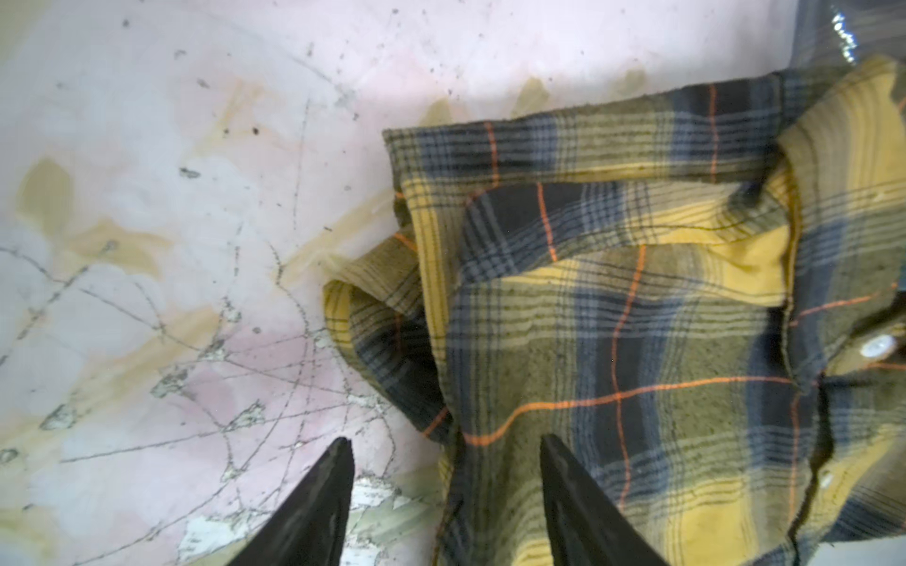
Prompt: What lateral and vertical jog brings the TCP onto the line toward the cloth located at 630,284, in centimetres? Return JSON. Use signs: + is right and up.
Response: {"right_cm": 7.1, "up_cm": 3.0}

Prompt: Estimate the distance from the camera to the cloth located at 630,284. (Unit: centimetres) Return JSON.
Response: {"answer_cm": 12.3}

